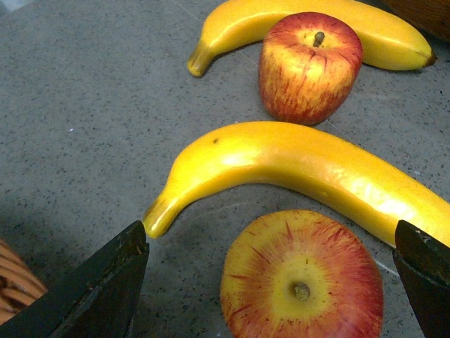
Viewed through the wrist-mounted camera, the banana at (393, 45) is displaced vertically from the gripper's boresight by 0.033 m up.
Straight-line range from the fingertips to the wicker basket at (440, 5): 0.239 m.
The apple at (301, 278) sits 0.038 m from the gripper's fingertips.
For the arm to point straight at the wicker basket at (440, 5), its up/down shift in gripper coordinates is 0.060 m up.
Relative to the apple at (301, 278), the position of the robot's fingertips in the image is higher.
